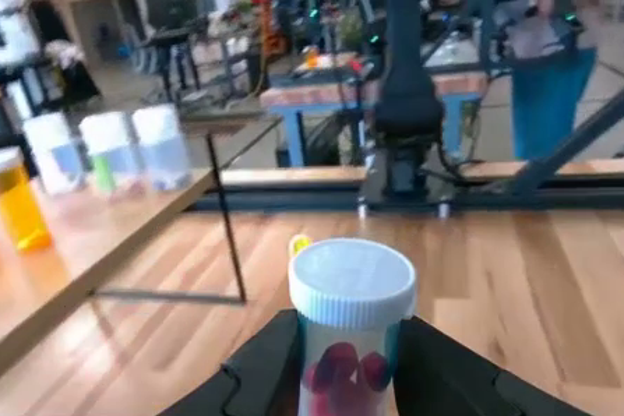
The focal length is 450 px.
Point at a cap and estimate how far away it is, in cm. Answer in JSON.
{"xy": [353, 277], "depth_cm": 9.8}
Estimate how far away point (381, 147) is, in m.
0.612
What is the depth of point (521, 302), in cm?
42.3
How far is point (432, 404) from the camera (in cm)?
7.9
